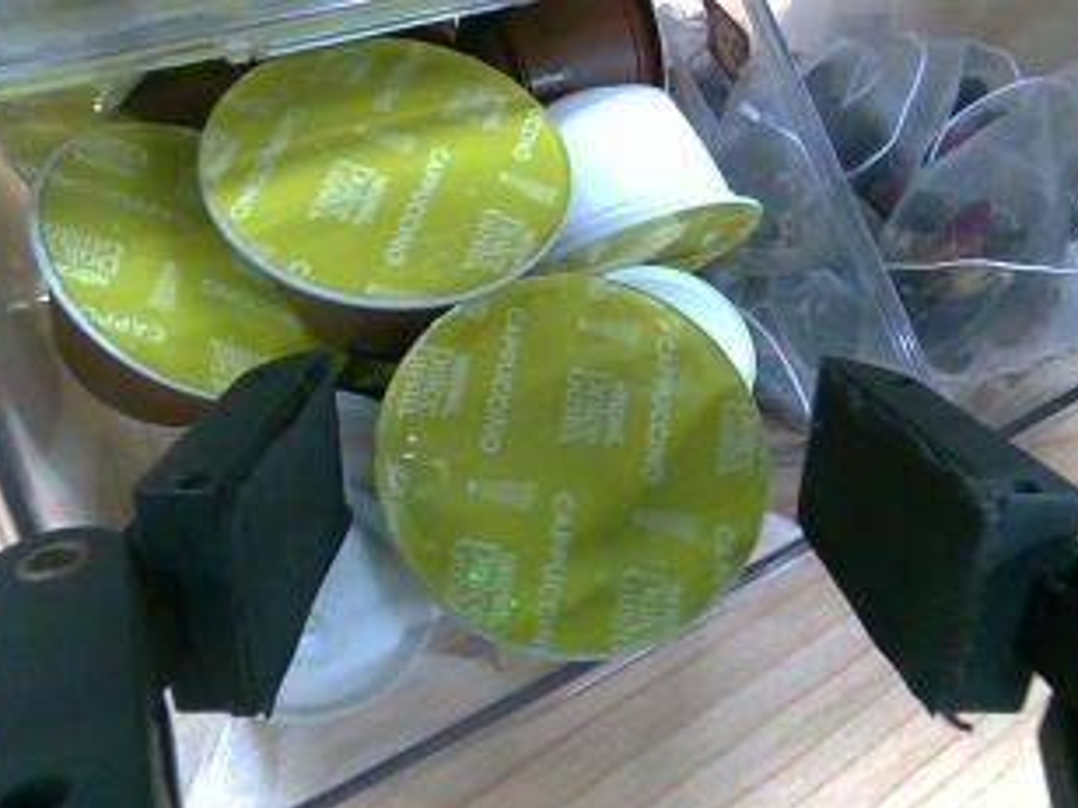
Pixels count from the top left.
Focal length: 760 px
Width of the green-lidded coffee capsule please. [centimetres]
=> Roughly 5.3cm
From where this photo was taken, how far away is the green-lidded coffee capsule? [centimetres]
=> Roughly 10.1cm
